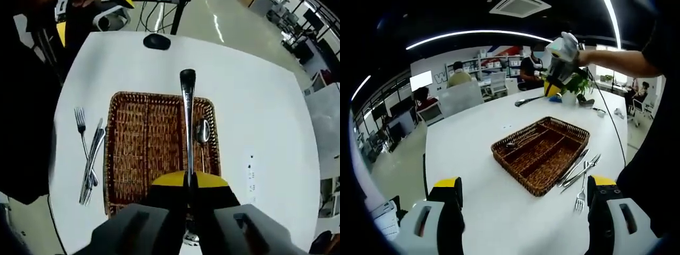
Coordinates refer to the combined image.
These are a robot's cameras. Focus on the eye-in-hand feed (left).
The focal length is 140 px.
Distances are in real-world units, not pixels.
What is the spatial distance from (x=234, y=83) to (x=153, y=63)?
0.972 ft

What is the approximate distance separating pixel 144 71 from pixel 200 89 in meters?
0.18

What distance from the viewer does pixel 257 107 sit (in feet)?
1.42

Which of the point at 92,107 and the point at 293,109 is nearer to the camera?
the point at 92,107

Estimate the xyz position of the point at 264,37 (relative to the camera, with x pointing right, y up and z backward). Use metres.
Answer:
(2.175, 2.092, -2.176)

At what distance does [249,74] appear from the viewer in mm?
478

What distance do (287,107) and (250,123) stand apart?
0.29m

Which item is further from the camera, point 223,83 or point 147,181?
point 223,83

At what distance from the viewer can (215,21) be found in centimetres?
194.1

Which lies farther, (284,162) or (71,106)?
(284,162)

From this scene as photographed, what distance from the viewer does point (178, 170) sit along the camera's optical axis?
32.6cm

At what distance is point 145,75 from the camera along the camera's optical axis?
39.3cm

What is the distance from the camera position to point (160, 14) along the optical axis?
1650mm

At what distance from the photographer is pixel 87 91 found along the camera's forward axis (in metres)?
0.35

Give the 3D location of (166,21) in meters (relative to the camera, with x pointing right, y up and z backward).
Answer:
(-0.102, 1.553, -1.612)

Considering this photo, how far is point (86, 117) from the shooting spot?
329 millimetres

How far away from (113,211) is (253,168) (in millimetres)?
405
